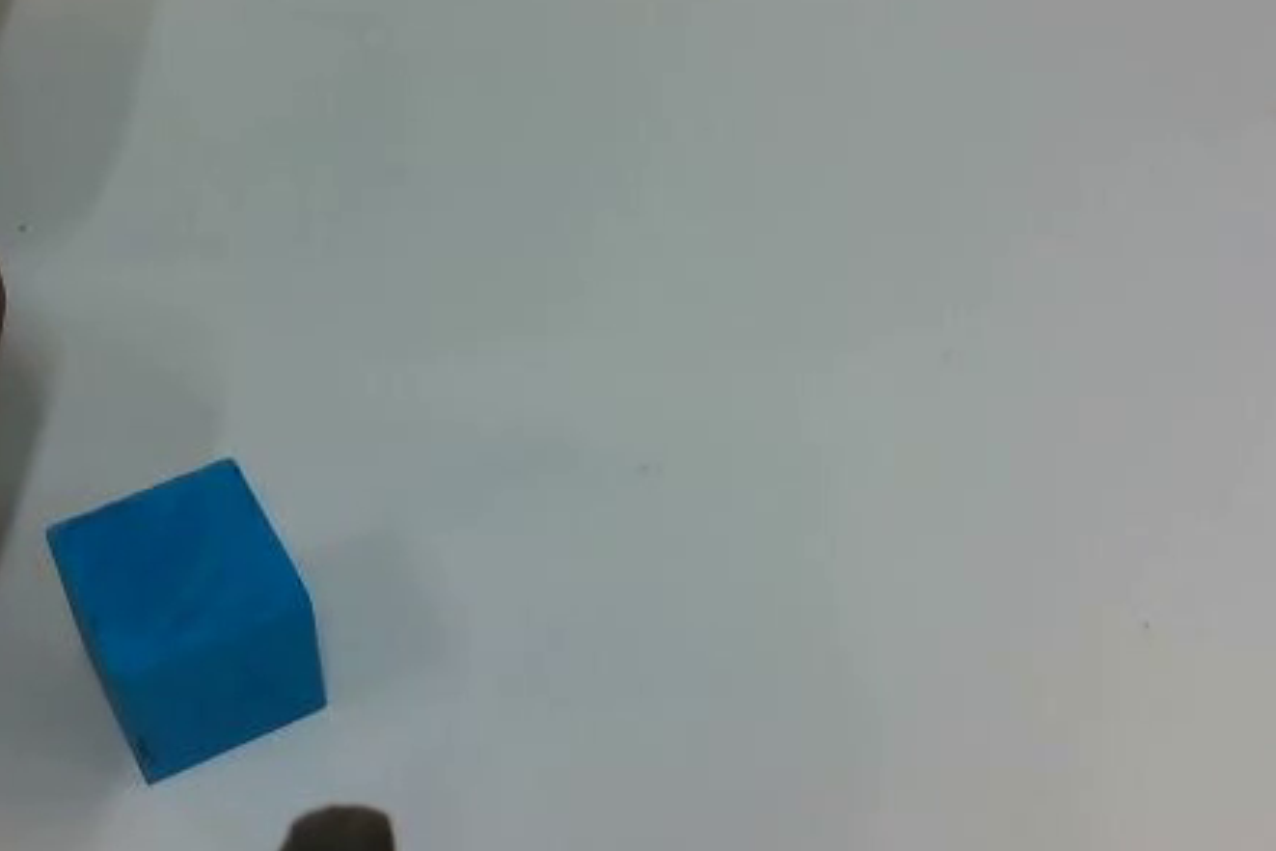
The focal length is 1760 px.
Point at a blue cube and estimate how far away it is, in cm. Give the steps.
Position in the image: (183, 615)
Edges: (142, 492), (249, 743)
Apparent span = √((249 - 142)² + (743 - 492)²) = 273 px
True span ≈ 6.8 cm
Distance = focal length · true span / apparent span = 1760 · 6.8 / 273 = 43.8 cm
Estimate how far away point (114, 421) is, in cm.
51.0
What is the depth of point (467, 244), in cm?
55.5
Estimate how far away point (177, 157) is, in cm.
58.3
